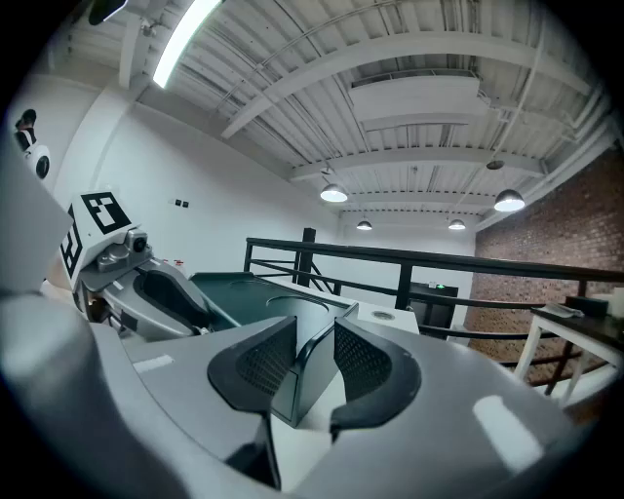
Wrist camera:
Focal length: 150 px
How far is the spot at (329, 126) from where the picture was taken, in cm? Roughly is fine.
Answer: 212
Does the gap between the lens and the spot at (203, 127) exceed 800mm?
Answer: yep
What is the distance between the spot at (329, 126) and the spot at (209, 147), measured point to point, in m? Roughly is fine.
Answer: 2.12
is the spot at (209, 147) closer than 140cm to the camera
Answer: nope
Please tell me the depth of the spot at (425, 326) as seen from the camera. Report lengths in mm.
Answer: 642
